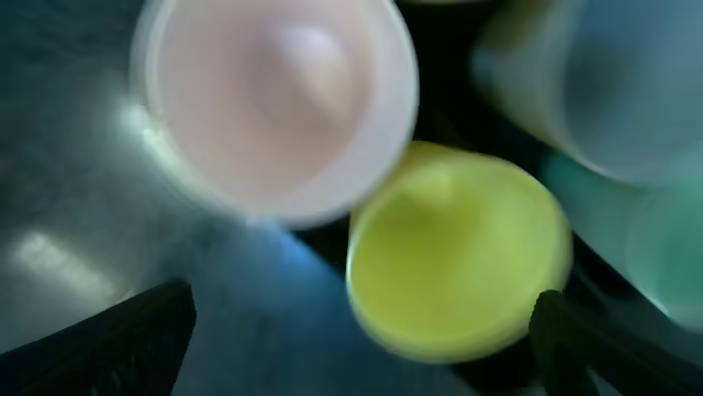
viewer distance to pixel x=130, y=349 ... 2.8 in
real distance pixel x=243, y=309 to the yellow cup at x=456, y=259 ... 5.5 in
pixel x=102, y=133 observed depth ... 7.0 in
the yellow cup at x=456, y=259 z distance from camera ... 5.4 in
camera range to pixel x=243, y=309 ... 8.6 in
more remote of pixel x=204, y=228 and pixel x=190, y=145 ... Pixel x=204, y=228
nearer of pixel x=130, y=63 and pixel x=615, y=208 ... Pixel x=615, y=208
